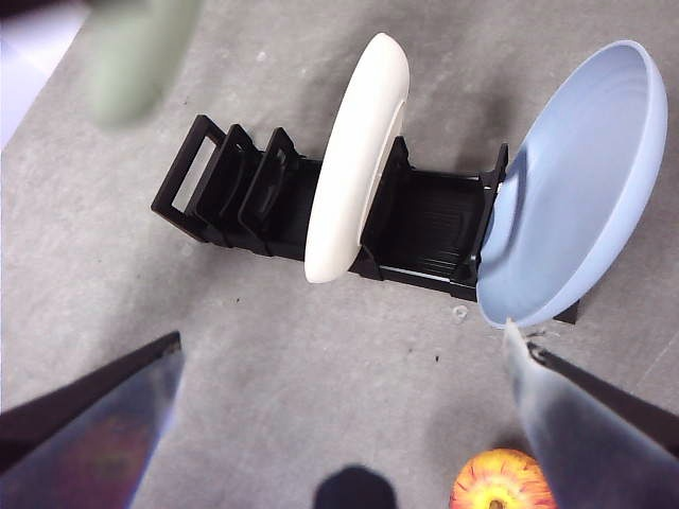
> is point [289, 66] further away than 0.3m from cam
Yes
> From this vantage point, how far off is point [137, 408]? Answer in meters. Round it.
The depth is 0.10m.
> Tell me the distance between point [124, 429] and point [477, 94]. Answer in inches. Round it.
It comes to 19in.
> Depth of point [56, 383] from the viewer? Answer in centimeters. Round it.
Maybe 53cm.
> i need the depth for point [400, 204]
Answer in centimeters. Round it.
It's about 47cm away.
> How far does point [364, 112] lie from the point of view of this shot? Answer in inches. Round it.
Estimated at 12in.
